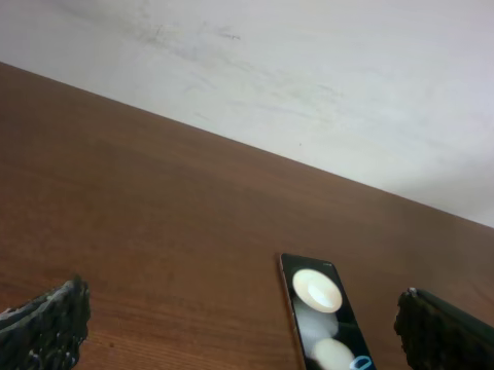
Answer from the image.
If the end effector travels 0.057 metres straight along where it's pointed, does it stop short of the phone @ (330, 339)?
yes
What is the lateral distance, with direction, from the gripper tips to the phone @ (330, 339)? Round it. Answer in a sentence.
The lateral offset of the phone @ (330, 339) from the gripper fingertips is 3 inches to the right.
